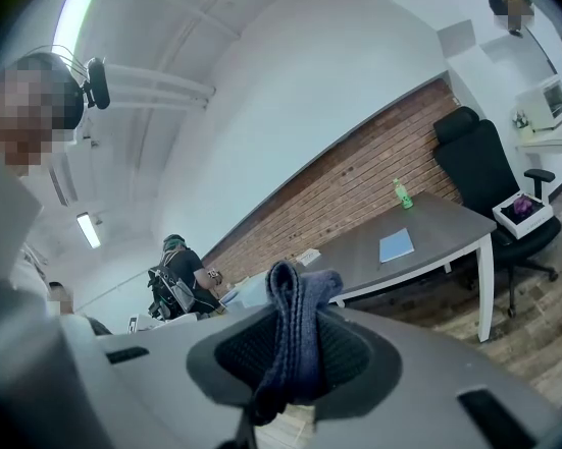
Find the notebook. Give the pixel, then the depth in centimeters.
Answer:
(396, 246), 55.0 centimeters

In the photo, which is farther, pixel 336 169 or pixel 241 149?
pixel 241 149

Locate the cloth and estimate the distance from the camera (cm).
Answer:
[293, 314], 8.8 cm

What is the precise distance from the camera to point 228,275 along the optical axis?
87.21 inches

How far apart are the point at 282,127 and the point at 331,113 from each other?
0.403m

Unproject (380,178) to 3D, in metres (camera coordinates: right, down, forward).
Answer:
(0.755, -0.358, 0.995)

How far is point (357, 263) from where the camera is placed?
2.211ft

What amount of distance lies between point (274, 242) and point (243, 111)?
133.6 centimetres

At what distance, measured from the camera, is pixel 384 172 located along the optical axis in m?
0.972

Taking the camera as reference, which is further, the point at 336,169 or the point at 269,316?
the point at 336,169

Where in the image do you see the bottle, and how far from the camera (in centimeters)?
(403, 192), 79.4 centimeters

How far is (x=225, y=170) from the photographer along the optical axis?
1481mm

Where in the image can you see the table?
(444, 226)

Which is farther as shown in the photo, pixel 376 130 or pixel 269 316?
pixel 376 130

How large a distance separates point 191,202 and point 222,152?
881 millimetres

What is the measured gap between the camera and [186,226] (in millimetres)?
2147

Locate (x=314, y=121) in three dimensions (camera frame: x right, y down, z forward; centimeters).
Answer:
(23.5, -76.4, 98.8)

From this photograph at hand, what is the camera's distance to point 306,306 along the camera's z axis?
0.091 meters

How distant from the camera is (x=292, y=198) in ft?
4.575

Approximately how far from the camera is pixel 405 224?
662 millimetres

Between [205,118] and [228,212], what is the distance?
1094 mm
